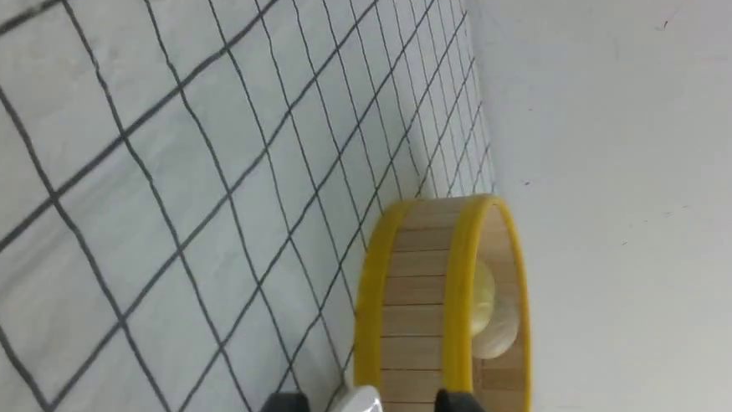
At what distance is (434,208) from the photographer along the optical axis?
1.588ft

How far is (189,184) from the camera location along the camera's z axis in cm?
29.0

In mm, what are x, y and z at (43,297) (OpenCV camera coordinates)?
(-94, 27, 217)

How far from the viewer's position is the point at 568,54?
0.78 meters

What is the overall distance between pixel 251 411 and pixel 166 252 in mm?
90

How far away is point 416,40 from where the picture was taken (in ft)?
1.96

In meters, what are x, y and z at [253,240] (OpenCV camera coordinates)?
(-0.050, 0.015, 0.333)

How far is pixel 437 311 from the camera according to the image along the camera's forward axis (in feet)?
1.39

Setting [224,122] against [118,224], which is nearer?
[118,224]

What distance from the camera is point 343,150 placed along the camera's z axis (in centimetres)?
44.0

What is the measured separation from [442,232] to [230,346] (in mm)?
182

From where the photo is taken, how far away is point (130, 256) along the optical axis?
0.832ft

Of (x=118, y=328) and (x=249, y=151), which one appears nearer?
(x=118, y=328)

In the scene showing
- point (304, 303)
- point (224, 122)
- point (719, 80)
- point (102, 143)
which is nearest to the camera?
point (102, 143)

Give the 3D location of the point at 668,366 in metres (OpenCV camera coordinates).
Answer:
(0.375, 0.200, 0.945)

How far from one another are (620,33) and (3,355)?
2.233 ft

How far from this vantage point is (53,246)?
8.73 inches

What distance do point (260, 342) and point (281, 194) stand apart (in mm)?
73

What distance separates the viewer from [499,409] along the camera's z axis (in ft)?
1.92

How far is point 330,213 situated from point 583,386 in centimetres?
70.4

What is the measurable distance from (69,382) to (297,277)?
160mm

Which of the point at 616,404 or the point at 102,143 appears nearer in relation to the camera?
the point at 102,143

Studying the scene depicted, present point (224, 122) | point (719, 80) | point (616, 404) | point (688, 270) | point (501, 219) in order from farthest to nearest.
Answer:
point (616, 404) → point (688, 270) → point (719, 80) → point (501, 219) → point (224, 122)
